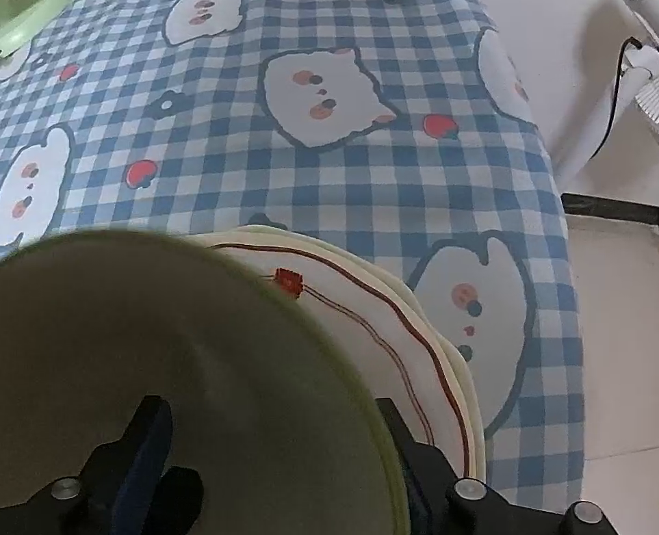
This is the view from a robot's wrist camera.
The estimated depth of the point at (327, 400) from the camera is 8 cm.
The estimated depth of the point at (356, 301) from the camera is 15 cm.
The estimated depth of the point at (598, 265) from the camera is 98 cm.
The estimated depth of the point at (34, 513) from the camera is 5 cm.
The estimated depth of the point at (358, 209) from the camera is 23 cm.
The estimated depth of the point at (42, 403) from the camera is 10 cm.
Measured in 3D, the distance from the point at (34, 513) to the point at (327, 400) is 6 cm.
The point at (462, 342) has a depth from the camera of 20 cm.
